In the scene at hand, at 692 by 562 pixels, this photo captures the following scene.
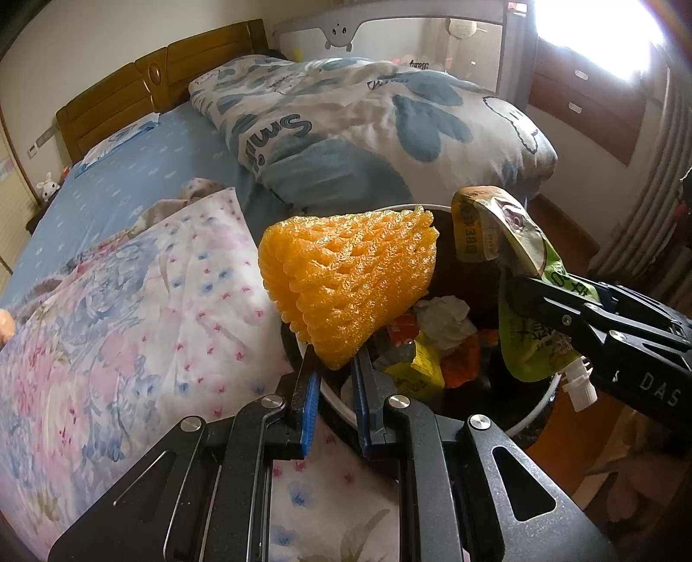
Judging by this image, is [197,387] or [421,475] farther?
[197,387]

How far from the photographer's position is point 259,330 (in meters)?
0.186

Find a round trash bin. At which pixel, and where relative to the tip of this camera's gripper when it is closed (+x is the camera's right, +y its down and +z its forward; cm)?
(533, 415), offset (11.7, 4.2, -2.2)

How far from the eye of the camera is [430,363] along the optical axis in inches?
7.69

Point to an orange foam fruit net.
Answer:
(350,287)

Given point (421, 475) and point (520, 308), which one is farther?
point (520, 308)

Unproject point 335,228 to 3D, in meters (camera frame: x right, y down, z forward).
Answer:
(0.001, -0.021, 0.099)

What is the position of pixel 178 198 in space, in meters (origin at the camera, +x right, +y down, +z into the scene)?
(-0.263, -0.146, 0.383)

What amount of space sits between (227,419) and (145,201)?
2.207 feet

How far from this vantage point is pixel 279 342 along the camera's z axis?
0.588 ft

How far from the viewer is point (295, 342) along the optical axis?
0.586 feet

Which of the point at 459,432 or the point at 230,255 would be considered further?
the point at 230,255

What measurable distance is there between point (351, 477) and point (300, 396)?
83 millimetres

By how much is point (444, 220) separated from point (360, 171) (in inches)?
4.59

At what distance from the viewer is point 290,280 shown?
9.1 cm

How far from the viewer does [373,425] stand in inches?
2.82

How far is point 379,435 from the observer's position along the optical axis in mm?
68

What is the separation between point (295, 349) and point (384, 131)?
11.23 inches

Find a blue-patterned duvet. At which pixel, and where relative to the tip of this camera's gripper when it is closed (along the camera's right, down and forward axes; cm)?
(366, 130), offset (4.4, -23.4, 17.4)

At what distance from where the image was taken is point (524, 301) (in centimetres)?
10.4

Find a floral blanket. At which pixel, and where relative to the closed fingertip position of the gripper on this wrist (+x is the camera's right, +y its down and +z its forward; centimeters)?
(129, 311), offset (-20.2, -0.8, 7.8)

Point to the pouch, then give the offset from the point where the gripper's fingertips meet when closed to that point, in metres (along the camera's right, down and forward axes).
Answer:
[525, 349], offset (0.099, -0.001, -0.022)
